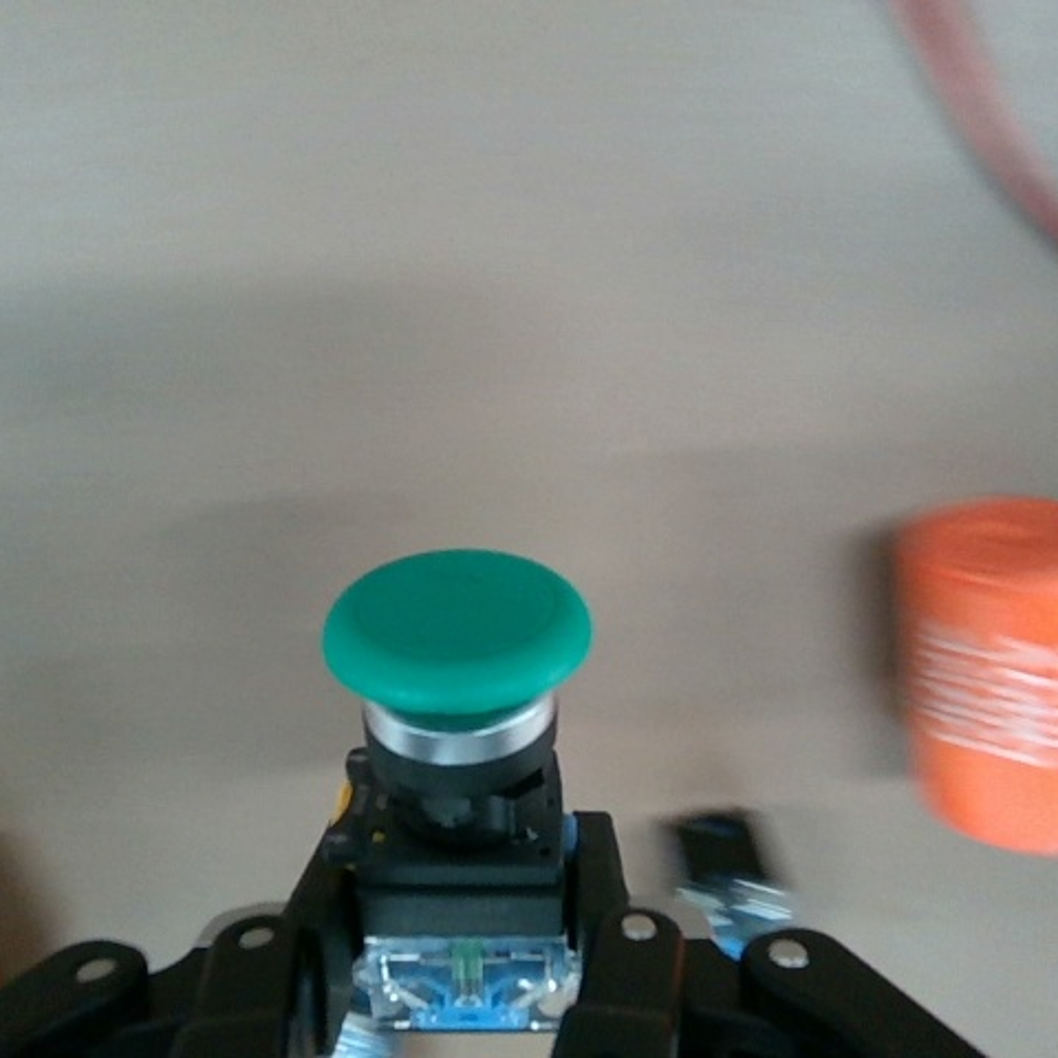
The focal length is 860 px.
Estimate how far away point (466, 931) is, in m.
0.127
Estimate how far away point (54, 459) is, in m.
0.215
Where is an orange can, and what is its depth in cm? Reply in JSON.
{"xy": [1019, 589], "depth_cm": 19.3}
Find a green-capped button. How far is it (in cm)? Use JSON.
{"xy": [446, 633], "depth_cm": 12.2}
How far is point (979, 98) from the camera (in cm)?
18.5
